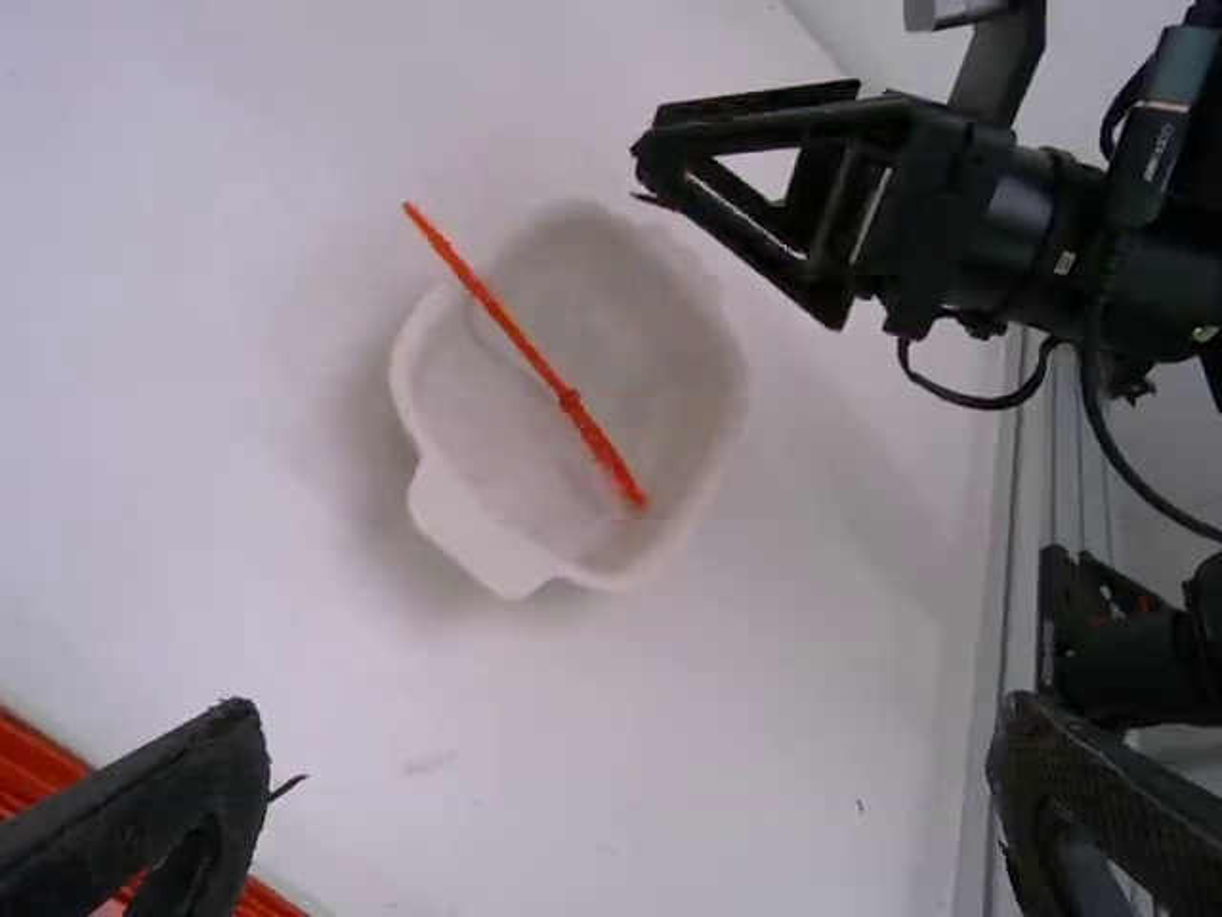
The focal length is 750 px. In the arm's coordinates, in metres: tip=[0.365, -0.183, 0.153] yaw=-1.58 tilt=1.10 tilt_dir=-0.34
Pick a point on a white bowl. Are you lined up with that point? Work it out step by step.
White bowl: pixel (436, 512)
Spot straight below the gripper: (305, 843)
Offset right in the picture ≈ 0.013 m
Offset up in the picture ≈ 0.100 m
Picture right, in the arm's axes = (cos(yaw), sin(yaw)) = (cos(-1.58), sin(-1.58)) = (-0.009, -1.000)
Picture up, in the arm's axes = (-sin(yaw), cos(yaw)) = (1.000, -0.009)
Move = offset right × picture right + offset up × picture up = 0.013 × (-0.009, -1.000) + 0.100 × (1.000, -0.009) = (0.100, -0.014) m
Goal = tip + move = (0.365, -0.183) + (0.100, -0.014) = (0.465, -0.197) m
Length of the move = √(0.100² + (-0.014)²) = 0.101 m
Lined up (within 0.02 m)? 0.101 ≥ 0.02, so no
